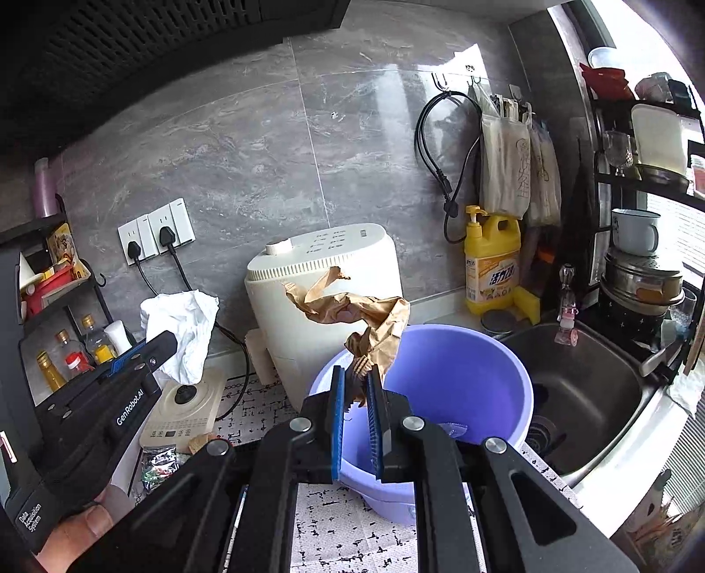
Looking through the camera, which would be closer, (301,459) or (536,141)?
(301,459)

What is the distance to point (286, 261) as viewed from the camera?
1.018 feet

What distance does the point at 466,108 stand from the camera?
1.461ft

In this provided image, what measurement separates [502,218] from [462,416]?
42.1 cm

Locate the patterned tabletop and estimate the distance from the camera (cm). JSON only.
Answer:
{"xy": [353, 529], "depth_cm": 23.2}

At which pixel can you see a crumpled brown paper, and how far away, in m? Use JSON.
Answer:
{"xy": [366, 315], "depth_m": 0.137}

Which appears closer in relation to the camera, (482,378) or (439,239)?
(482,378)

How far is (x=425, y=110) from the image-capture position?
43.5 centimetres

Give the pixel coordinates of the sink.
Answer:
(586, 397)

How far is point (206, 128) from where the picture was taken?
0.373m

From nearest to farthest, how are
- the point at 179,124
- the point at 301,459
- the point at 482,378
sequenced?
the point at 301,459
the point at 482,378
the point at 179,124

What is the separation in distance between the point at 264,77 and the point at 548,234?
2.364ft

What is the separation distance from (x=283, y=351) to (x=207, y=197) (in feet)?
1.082

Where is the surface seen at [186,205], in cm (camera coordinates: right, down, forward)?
(-31.6, -18.4, 42.1)

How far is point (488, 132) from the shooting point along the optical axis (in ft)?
1.382

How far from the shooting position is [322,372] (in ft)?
0.846

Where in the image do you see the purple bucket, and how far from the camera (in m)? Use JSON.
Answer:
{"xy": [485, 375], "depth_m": 0.256}

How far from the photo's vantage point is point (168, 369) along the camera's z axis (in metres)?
0.159

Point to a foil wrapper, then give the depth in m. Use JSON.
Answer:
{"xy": [161, 463], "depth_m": 0.285}

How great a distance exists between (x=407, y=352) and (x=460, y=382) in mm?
73

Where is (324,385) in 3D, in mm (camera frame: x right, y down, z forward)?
(-26, 78, 246)

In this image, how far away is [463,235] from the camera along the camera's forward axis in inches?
21.32
